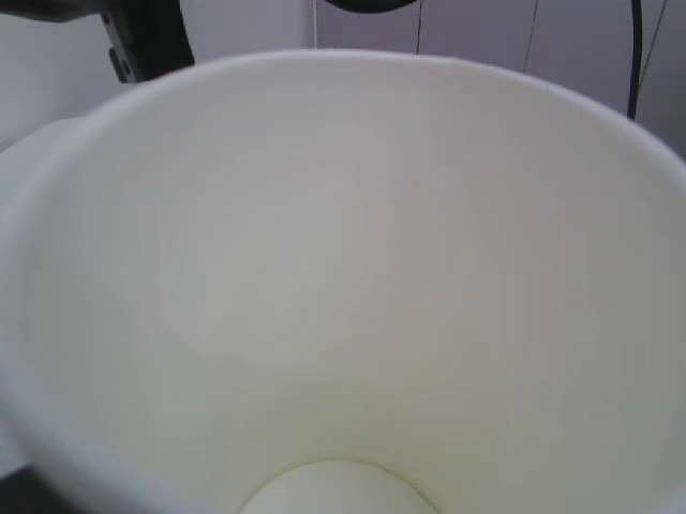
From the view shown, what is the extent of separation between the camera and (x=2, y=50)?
55.8cm

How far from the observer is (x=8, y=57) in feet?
1.851

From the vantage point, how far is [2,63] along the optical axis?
561 millimetres

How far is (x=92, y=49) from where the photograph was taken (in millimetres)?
663

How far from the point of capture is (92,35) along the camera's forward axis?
25.90 inches

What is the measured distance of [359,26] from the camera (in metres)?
1.144

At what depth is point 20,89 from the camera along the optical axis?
0.587 m

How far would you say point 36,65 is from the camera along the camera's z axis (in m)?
0.599

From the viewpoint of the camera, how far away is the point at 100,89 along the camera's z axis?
0.688 m
